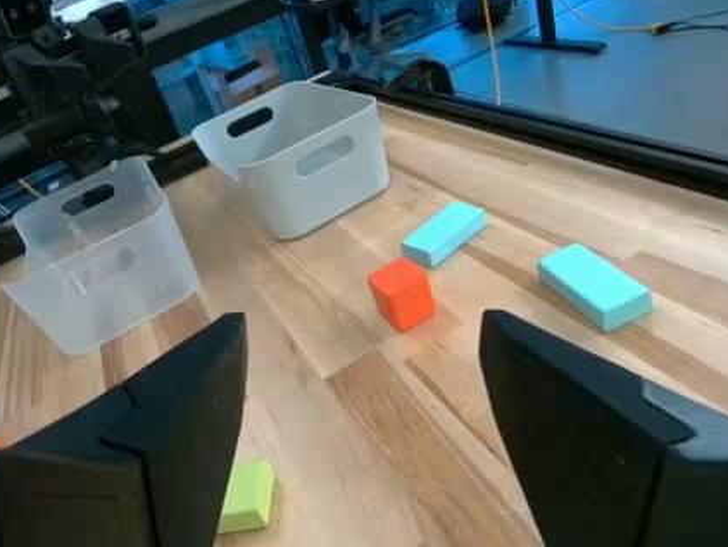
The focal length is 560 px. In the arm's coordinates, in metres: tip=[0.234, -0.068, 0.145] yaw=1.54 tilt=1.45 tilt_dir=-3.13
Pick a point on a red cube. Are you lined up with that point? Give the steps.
Red cube: at (401, 292)
Where the gripper would land if it went straight down: below the picture
Offset right in the picture ≈ 0.000 m
Offset up in the picture ≈ 0.198 m
Picture right, in the arm's axes = (cos(yaw), sin(yaw)) = (cos(1.54), sin(1.54)) = (0.031, 1.000)
Picture up, in the arm's axes = (-sin(yaw), cos(yaw)) = (-1.000, 0.031)
Move = offset right * picture right + offset up * picture up = 0.000 * (0.031, 1.000) + 0.198 * (-1.000, 0.031) = (-0.198, 0.006) m
New position = tip + move = (0.234, -0.068) + (-0.198, 0.006) = (0.036, -0.062) m
Length of the move = sqrt((-0.198)^2 + 0.006^2) = 0.198 m
Lined up (within 0.02 m)? 0.198 >= 0.02, so no
